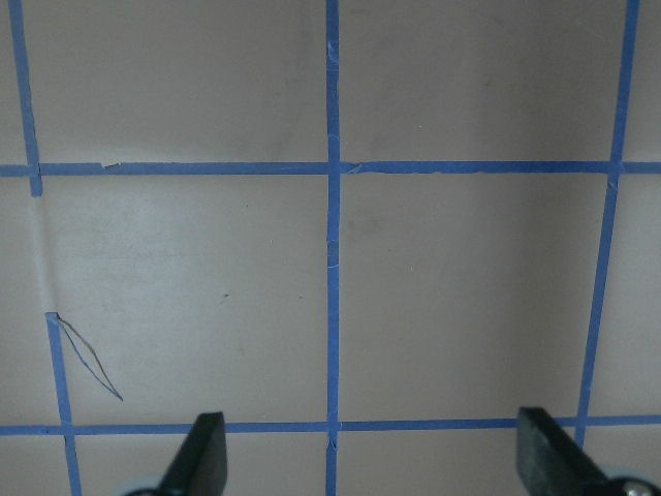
How far away from the viewer does point (418, 250) sit?
1. 35.9 in
2. 16.5 in
3. 53.0 in
4. 24.3 in
2

Which one is closer to the lens, point (641, 451) or point (629, 93), in this image?
1. point (641, 451)
2. point (629, 93)
2

Point (554, 439) or point (21, 222), farther from camera?
1. point (554, 439)
2. point (21, 222)
2

For this image, determine the depth of point (34, 399).
1. 158.2 in
2. 36.1 in
3. 17.2 in
4. 75.5 in
3

Compute the norm of the vector from point (554, 439) to point (34, 399).
1. 37.0 in
2. 18.3 in
2

Work out how far point (123, 145) is from the camera's viewpoint.
1. 15.4 in
2. 31.4 in
3. 64.2 in
1

